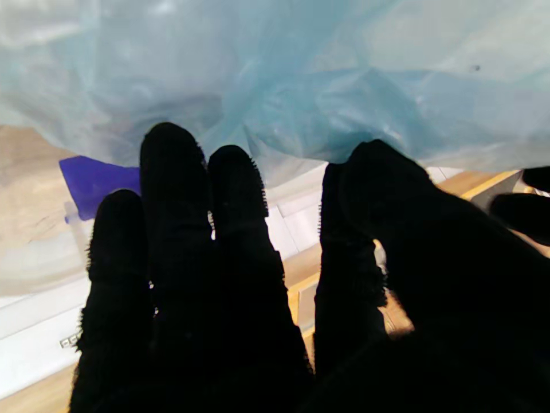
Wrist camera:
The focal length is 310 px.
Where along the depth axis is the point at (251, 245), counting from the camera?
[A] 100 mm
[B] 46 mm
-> A
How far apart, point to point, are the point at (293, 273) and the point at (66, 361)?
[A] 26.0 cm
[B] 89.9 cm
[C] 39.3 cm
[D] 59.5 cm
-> A
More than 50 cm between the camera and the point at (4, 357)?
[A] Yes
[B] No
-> B
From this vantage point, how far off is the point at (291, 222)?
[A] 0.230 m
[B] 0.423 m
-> B
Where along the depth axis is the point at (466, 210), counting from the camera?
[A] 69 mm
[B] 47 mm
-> A
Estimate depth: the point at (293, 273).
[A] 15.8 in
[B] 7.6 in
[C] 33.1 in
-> A
